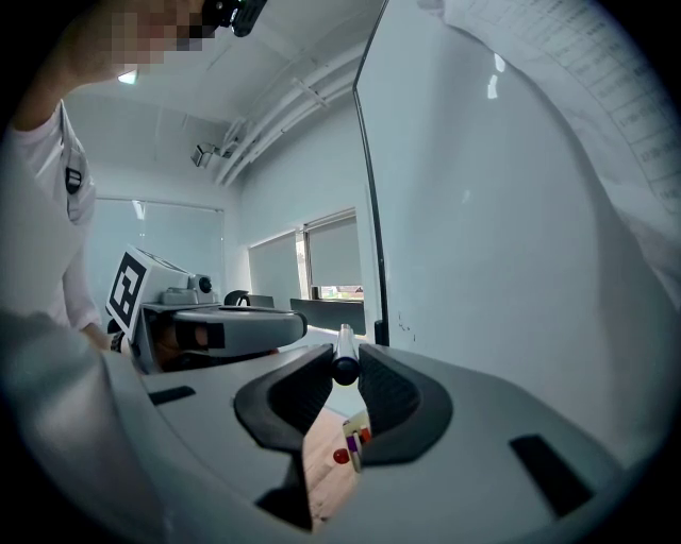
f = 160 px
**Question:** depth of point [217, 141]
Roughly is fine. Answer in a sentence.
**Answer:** It's 6 feet away.

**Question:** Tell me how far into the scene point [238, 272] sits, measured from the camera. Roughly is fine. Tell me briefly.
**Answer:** 8 feet.

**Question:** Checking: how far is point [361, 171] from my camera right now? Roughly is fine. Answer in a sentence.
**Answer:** It's about 4 feet away.

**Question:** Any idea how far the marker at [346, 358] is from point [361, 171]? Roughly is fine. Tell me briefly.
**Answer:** approx 5 feet

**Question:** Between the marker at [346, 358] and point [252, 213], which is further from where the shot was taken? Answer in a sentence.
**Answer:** It would be point [252, 213].

